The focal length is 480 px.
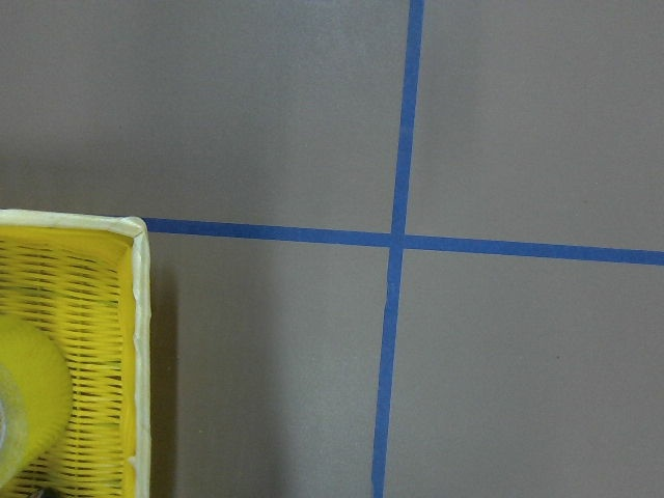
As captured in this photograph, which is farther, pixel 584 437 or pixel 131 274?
pixel 584 437

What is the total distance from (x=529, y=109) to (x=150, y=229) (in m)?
0.283

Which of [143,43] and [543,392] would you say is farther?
[543,392]

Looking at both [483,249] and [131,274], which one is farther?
[483,249]

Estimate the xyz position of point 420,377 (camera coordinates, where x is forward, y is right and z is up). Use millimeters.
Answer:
(354, 65, -96)

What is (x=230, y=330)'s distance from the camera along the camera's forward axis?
1.136 ft

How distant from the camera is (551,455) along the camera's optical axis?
14.18 inches

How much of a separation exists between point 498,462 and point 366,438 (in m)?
0.101

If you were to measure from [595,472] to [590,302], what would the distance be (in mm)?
131

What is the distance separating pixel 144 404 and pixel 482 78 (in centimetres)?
30.8

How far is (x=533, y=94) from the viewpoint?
0.339m

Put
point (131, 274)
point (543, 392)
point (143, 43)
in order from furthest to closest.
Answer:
point (543, 392)
point (143, 43)
point (131, 274)

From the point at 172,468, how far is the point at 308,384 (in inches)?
4.65

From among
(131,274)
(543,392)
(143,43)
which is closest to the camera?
(131,274)

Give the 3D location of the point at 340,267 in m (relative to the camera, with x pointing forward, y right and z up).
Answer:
(0.346, 0.006, -0.014)

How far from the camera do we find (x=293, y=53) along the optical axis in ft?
1.099

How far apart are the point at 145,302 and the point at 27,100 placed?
0.598ft

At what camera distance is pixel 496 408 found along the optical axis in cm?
35.7

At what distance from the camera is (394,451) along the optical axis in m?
0.358

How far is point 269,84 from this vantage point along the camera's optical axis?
33.6cm

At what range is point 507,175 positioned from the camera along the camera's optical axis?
34.4 centimetres

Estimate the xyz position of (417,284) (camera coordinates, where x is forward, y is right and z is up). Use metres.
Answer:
(0.349, 0.062, -0.027)

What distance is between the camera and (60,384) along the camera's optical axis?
1.082 ft
